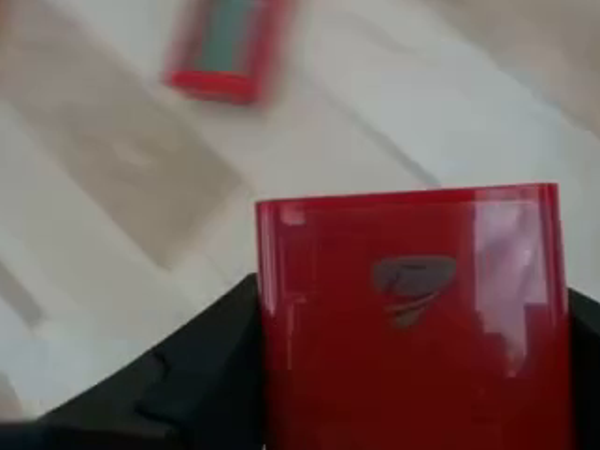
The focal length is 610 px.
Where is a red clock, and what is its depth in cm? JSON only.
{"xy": [228, 15], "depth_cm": 22.4}
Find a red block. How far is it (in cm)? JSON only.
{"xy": [419, 357], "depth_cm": 8.4}
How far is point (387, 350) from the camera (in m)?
0.085
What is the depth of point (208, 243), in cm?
22.4
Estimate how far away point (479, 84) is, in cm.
21.2
